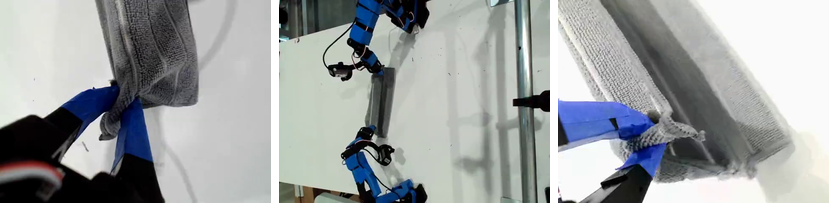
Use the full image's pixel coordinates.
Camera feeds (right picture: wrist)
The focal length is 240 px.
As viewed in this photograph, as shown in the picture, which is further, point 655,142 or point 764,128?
point 764,128

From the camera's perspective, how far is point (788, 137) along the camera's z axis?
0.154m

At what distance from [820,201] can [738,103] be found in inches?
3.07

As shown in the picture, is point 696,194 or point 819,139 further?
point 696,194

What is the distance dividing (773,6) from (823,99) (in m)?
0.062

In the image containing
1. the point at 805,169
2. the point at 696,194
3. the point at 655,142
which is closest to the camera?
the point at 655,142

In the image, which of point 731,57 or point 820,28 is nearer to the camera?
point 820,28

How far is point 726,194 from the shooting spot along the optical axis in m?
0.195

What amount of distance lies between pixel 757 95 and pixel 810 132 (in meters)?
0.038

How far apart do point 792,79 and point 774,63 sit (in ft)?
0.050

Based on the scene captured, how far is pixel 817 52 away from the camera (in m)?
0.136

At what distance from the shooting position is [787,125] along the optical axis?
0.155 metres

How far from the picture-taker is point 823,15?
132 millimetres

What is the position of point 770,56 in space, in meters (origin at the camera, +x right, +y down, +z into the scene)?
(0.049, -0.028, 0.156)

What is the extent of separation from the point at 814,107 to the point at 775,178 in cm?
5.6

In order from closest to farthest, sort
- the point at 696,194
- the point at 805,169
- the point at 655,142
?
the point at 655,142, the point at 805,169, the point at 696,194

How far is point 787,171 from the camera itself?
0.522 ft

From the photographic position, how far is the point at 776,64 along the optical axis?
0.506ft

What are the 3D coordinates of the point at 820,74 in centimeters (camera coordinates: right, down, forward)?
(7.0, -1.5, 13.7)

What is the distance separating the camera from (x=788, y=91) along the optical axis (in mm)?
152

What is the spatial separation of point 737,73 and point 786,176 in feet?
0.249

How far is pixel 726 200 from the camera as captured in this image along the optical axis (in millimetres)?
196

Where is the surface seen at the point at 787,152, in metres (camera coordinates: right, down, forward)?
(0.061, 0.033, 0.158)
